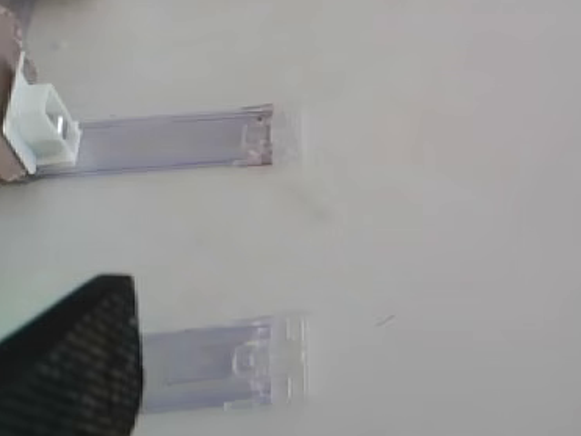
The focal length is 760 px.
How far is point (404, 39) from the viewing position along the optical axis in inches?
17.40

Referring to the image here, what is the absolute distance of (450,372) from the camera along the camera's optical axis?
1.080ft

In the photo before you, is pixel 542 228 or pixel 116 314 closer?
pixel 116 314

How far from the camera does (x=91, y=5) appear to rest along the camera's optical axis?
48.0cm

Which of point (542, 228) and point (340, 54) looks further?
point (340, 54)

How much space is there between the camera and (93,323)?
0.353 ft

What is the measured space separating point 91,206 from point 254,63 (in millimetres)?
122

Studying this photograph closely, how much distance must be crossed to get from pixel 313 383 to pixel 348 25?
0.221m

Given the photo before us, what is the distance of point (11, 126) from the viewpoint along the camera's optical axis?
37.5 cm

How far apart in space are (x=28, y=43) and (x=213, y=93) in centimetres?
12.0

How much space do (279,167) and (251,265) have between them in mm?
59

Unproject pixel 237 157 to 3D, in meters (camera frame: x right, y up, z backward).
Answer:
(-0.028, 0.032, -0.404)

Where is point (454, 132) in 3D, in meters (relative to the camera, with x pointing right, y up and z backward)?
(0.088, 0.045, -0.400)

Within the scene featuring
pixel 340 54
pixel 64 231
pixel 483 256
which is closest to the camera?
pixel 483 256

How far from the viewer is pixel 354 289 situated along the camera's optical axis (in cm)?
35.5

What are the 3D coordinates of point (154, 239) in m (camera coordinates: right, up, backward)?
(-0.065, -0.010, -0.381)

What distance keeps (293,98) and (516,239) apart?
14.6cm

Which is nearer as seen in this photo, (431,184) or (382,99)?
(431,184)

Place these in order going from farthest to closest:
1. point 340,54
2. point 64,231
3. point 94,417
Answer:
point 340,54 > point 64,231 > point 94,417

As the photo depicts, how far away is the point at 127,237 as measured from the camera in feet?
1.257

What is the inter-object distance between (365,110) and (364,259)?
9.4cm

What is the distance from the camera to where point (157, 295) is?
364mm

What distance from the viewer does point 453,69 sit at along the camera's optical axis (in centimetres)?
42.5
